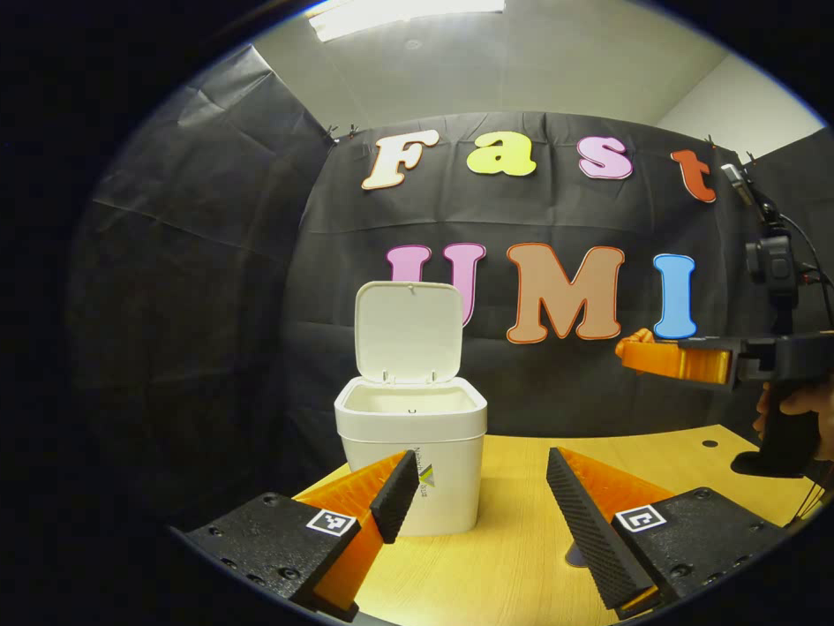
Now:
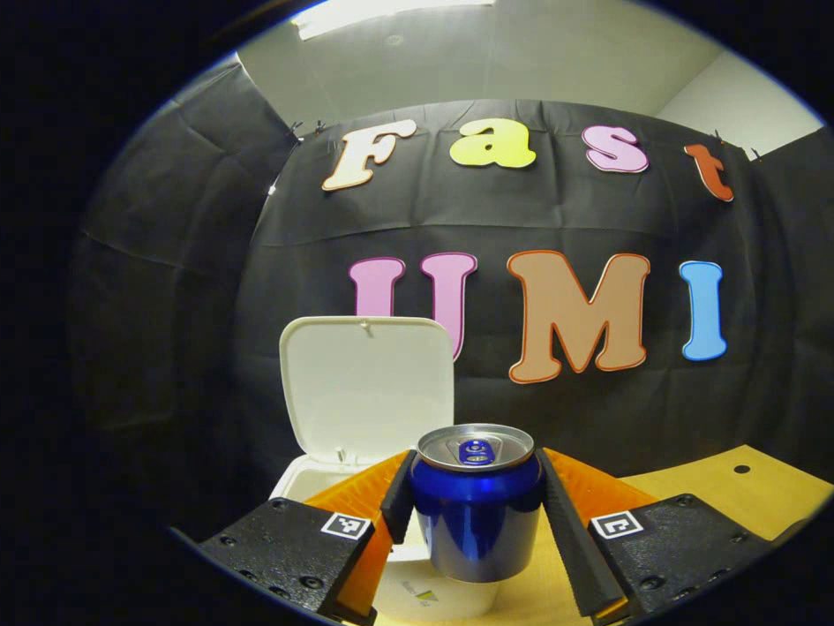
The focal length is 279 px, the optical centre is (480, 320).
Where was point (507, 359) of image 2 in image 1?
[505, 324]
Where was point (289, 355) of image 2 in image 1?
[361, 307]
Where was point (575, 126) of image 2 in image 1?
[573, 137]
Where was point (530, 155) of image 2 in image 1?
[532, 165]
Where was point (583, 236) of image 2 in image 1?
[570, 232]
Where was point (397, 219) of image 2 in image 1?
[425, 215]
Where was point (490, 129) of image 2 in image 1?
[499, 141]
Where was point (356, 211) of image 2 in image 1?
[391, 207]
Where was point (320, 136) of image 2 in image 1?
[355, 139]
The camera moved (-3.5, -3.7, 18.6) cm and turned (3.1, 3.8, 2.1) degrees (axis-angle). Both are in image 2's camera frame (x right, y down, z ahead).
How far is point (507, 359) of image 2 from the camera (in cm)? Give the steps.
In image 1: (505, 324)
Lens distortion: small
Without the rotation = (505, 324) rotated by (-3.1, -3.8, -2.1) degrees = (487, 339)
Shift in x = 487 − 507 = -20 px
Pixels from centre = 487 − 480 = 7 px
Depth = (focal length × move right − pixels from centre × move ahead) ÷ shift = (279 × (-3.5) − 7 × 18.6) ÷ (-20) = (-976.5 − 130.2) ÷ (-20) = -1106.7 ÷ (-20) = 55.3 cm
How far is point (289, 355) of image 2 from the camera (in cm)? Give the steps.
In image 1: (361, 307)
Lens distortion: too large to triangulate
Estimated depth ≈ 23.2 cm
